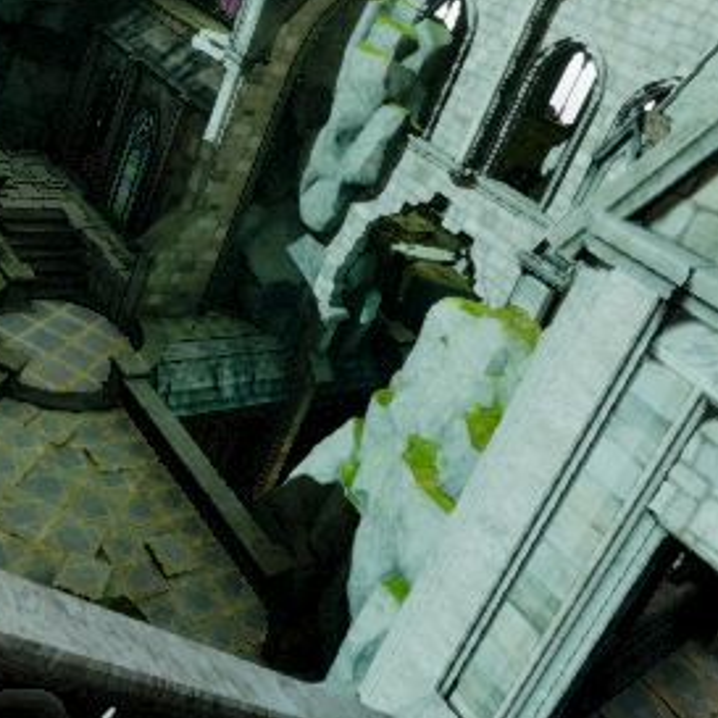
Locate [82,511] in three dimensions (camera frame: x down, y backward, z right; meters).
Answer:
(3.37, -20.13, -6.45)

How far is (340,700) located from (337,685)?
3.83m

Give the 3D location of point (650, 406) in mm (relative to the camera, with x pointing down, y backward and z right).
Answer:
(278, -6500, 2105)

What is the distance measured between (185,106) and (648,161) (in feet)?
73.6

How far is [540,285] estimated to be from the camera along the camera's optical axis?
680 inches

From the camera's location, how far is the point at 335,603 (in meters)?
19.0

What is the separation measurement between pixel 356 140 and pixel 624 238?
2023 cm

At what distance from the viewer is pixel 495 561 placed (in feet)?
24.2

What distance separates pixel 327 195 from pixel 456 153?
179 inches

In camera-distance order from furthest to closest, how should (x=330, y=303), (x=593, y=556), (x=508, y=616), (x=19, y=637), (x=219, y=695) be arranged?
(x=330, y=303)
(x=508, y=616)
(x=593, y=556)
(x=219, y=695)
(x=19, y=637)

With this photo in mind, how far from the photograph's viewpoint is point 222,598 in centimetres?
1991

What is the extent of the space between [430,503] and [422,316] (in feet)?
68.9

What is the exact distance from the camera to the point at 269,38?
911 inches

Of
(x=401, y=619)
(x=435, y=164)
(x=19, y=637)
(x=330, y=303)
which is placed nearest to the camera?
(x=19, y=637)

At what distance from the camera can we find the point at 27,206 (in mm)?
28081

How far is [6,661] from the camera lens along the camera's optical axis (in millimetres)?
2978

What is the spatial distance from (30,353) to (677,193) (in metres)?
21.4

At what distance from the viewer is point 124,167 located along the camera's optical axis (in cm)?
2909

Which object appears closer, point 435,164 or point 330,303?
point 435,164

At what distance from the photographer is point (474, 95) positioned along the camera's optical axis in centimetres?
2359

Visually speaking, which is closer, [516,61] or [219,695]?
[219,695]

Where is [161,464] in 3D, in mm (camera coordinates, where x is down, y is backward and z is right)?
(2578, -22672, -5222)
